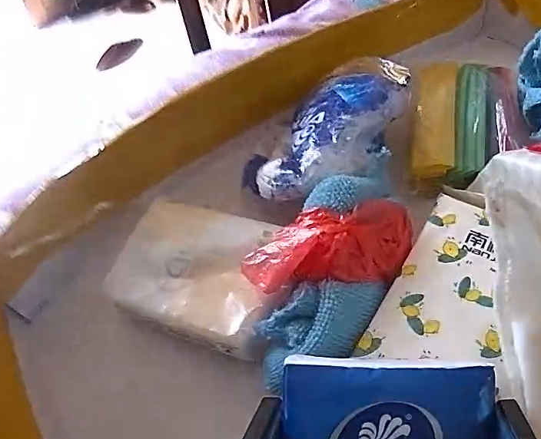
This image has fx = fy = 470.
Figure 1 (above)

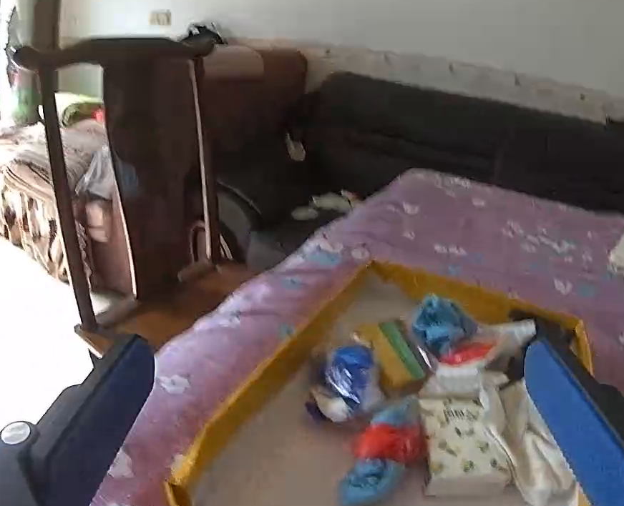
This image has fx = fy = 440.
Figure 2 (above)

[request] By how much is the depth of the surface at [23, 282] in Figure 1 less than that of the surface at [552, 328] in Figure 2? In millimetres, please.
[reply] 186 mm.
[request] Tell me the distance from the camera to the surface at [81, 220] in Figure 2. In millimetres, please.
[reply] 1494 mm.
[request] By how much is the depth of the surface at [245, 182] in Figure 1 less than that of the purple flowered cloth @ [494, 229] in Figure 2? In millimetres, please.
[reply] 454 mm.
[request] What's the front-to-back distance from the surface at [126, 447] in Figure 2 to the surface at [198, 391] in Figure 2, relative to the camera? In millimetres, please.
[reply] 58 mm.
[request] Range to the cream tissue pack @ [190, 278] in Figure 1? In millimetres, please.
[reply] 160 mm.
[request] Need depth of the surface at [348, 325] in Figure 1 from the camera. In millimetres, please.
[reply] 132 mm.
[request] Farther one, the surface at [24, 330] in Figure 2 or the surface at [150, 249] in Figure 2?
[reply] The surface at [24, 330] in Figure 2.
